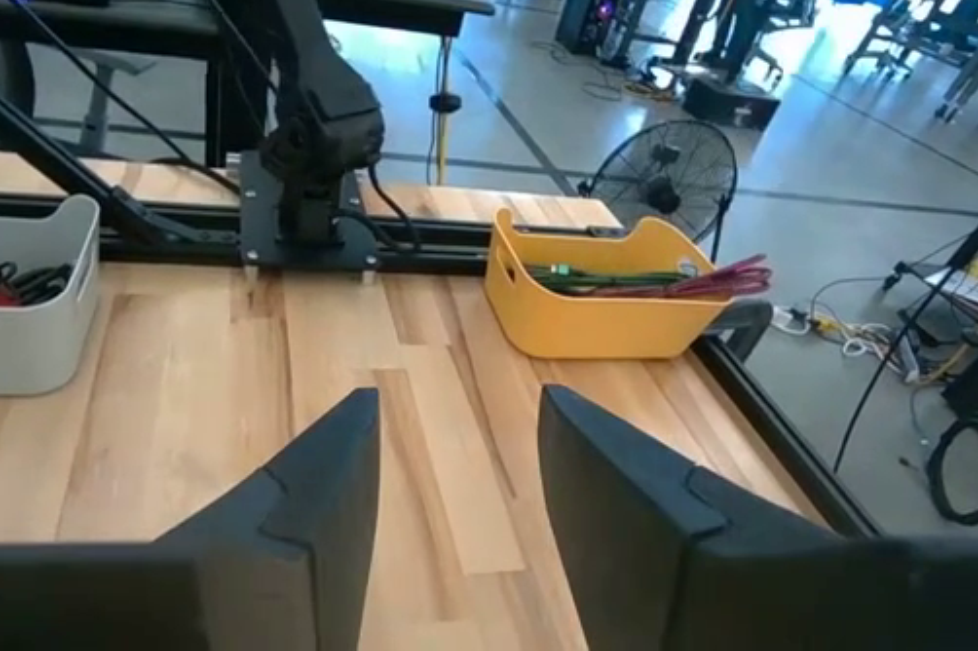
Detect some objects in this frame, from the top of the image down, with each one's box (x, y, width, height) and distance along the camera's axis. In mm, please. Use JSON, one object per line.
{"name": "black fan", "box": [579, 121, 159, 121], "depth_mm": 2211}
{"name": "yellow plastic bin", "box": [485, 209, 246, 150], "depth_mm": 519}
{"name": "red cable bundle", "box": [590, 253, 181, 45], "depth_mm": 548}
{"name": "green cable bundle", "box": [526, 263, 168, 31], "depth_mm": 587}

